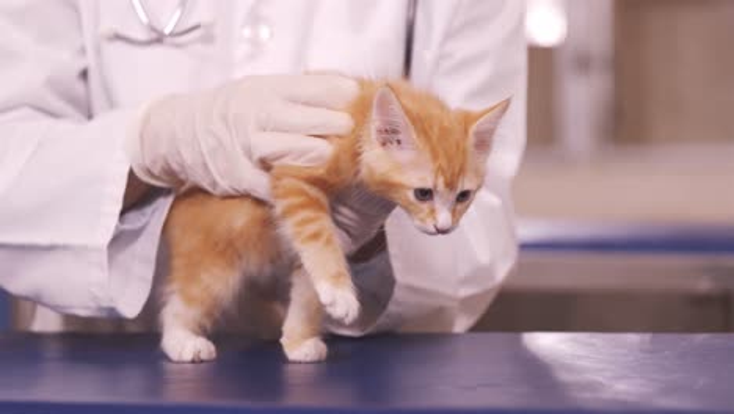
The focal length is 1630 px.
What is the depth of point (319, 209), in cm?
115.1
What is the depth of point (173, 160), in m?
1.233
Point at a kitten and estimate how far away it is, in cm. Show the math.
Pixel: (306, 220)
Endpoints: (162, 323), (507, 101)
Size in pixels = sqrt((507 - 162)^2 + (323 - 101)^2) = 410 px
True size ≈ 28.9 cm
Distance = focal length * true size / size in pixels = 1630 * 28.9 / 410 = 114.9 cm
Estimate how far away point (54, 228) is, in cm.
128.1
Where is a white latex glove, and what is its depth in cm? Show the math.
Pixel: (240, 132)
Endpoints: (130, 159), (358, 91)
Size in pixels = sqrt((358 - 130)^2 + (159 - 91)^2) = 238 px
True size ≈ 17.5 cm
Distance = focal length * true size / size in pixels = 1630 * 17.5 / 238 = 119.9 cm
